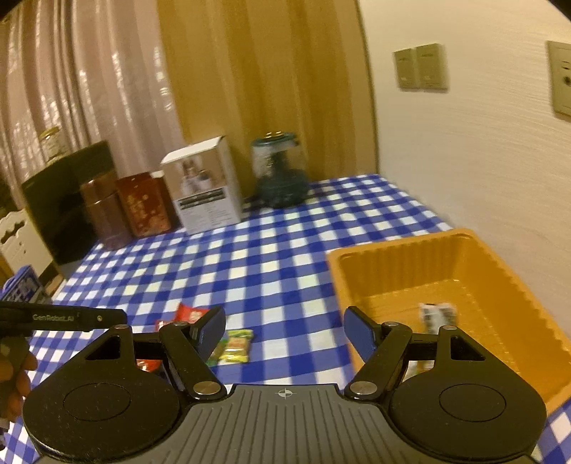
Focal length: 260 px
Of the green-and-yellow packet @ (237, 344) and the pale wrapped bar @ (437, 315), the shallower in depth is the pale wrapped bar.
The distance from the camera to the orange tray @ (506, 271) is 22.5 cm.
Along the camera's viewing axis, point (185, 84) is 53.4 cm out.
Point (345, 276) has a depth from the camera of 31.9 cm.
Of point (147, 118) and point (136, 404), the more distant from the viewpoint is point (147, 118).
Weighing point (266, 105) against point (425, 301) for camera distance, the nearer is point (425, 301).
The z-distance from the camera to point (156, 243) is 58.5 cm.
